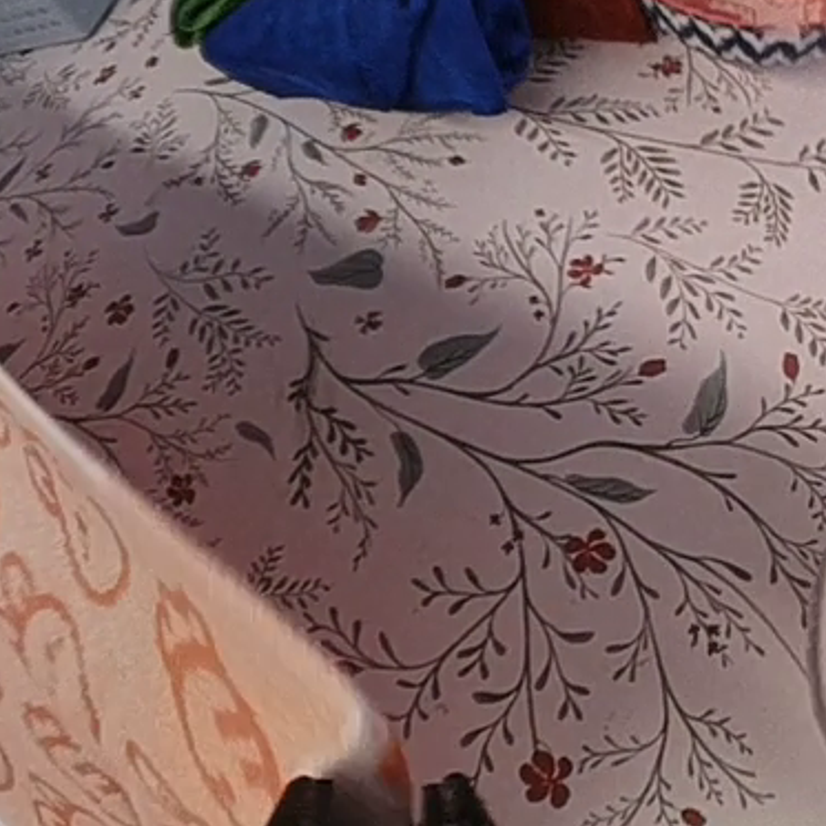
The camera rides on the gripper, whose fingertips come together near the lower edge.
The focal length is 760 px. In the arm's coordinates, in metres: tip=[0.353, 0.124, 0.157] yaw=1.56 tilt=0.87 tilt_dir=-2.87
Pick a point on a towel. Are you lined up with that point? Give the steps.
Towel: at (377, 23)
Where the gripper would land if lowered straight down: (379, 804)
Gap right in the picture: about -0.019 m
Gap up in the picture: about 0.253 m
Picture right, in the arm's axes = (cos(yaw), sin(yaw)) = (cos(1.56), sin(1.56)) = (0.011, 1.000)
Picture up, in the arm's axes = (-sin(yaw), cos(yaw)) = (-1.000, 0.011)
Move = gap right * picture right + gap up * picture up = -0.019 * (0.011, 1.000) + 0.253 * (-1.000, 0.011) = (-0.253, -0.016) m
Goal = tip + move = (0.353, 0.124) + (-0.253, -0.016) = (0.100, 0.108) m
Distance to move = sqrt((-0.253)^2 + (-0.016)^2) = 0.254 m
Lined up (within 0.02 m)? 0.254 >= 0.02, so no
